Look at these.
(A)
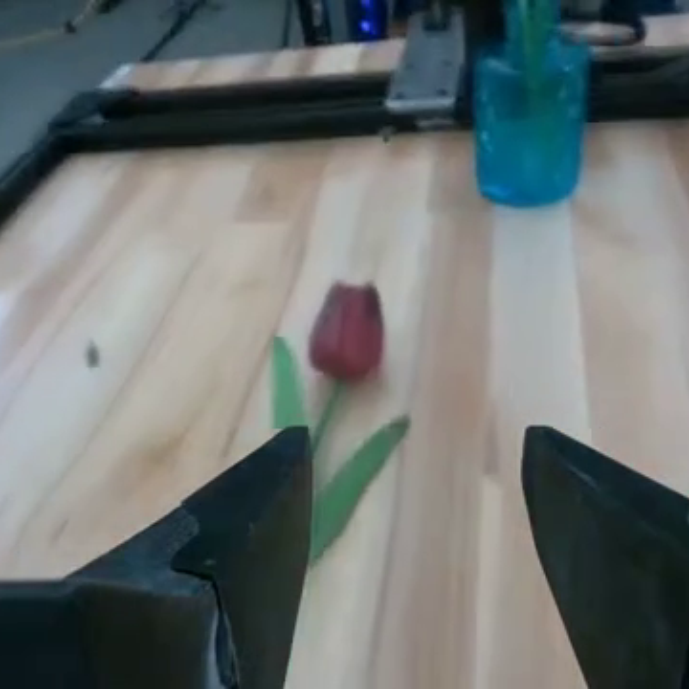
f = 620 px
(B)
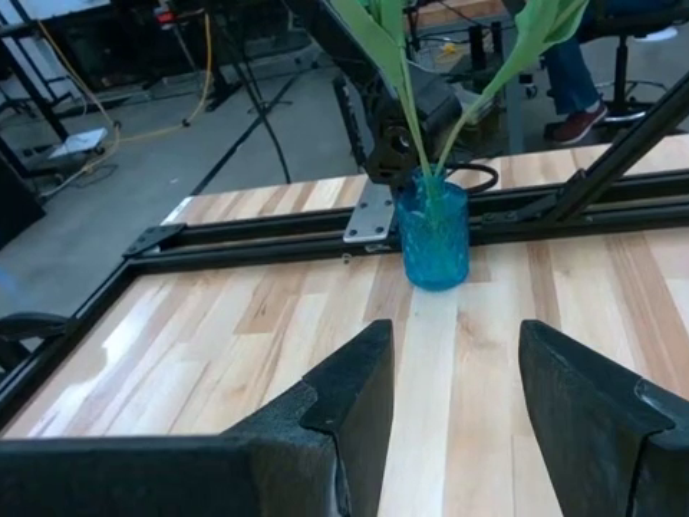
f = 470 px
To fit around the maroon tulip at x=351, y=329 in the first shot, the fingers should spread 3.2 centimetres.
